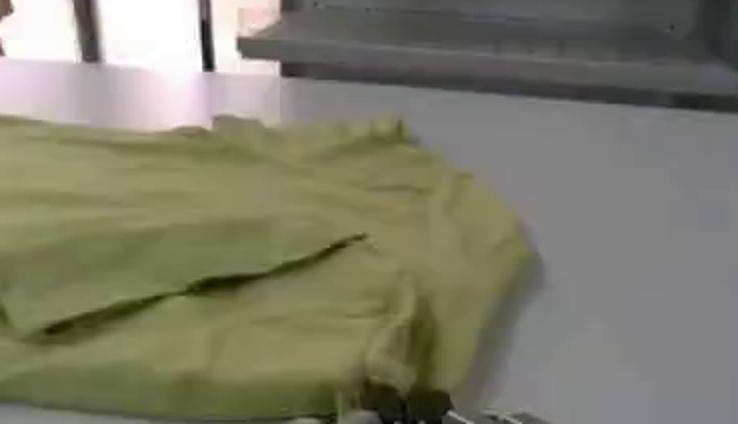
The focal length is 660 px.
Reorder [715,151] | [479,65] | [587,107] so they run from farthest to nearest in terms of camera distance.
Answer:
[479,65]
[587,107]
[715,151]

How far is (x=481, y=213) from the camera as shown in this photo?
0.384m

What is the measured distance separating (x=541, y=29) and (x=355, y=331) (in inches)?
48.53

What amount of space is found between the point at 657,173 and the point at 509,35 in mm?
897

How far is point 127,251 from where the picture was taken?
1.039 ft

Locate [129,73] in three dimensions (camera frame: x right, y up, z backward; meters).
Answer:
(-0.247, 0.142, -0.699)

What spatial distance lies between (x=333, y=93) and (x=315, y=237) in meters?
0.330

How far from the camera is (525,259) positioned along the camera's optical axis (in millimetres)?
340

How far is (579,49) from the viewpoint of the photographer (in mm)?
1220

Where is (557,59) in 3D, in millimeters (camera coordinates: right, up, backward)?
(325, 262, -1155)

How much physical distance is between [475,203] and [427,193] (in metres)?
0.035

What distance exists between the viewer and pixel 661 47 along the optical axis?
1.267m

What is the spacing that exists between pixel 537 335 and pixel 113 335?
0.176 m

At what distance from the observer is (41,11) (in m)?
2.009

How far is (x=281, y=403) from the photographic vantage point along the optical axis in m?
0.232

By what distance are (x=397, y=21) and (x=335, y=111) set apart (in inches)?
34.65

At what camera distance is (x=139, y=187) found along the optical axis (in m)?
0.413

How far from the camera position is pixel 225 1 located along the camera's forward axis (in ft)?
5.936

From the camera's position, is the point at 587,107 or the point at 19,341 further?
the point at 587,107

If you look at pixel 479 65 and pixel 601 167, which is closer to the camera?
pixel 601 167

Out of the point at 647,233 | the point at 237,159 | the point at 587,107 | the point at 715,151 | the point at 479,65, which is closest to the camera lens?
the point at 647,233

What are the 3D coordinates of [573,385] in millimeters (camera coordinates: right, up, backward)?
(79, -67, -249)

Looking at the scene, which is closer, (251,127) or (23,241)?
(23,241)
